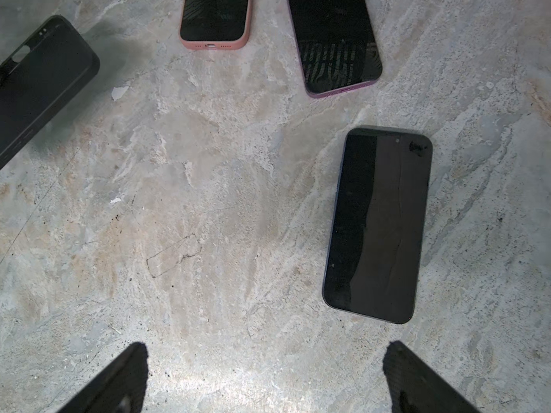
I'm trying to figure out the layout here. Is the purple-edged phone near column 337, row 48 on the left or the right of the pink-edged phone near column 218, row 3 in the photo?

right

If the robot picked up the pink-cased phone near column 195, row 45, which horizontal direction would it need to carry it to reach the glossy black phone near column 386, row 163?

right

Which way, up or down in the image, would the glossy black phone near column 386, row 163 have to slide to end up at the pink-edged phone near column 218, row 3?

up

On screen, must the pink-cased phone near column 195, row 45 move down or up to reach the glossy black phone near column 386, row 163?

down

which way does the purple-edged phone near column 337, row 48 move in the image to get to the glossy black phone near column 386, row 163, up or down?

down

